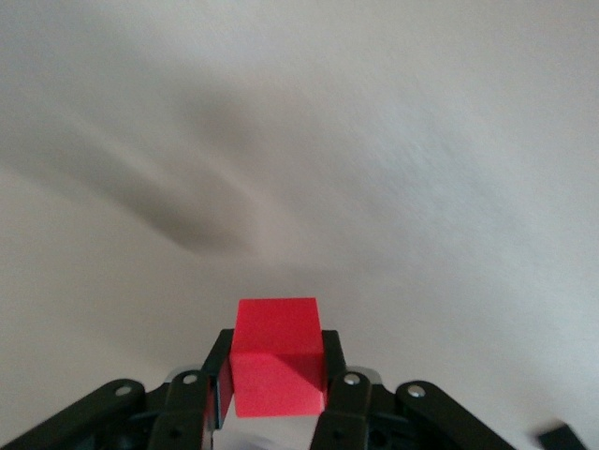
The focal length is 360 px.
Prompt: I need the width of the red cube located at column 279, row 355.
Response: Somewhere near 3.5 centimeters.

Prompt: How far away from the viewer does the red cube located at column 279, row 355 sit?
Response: The depth is 13.7 centimeters.

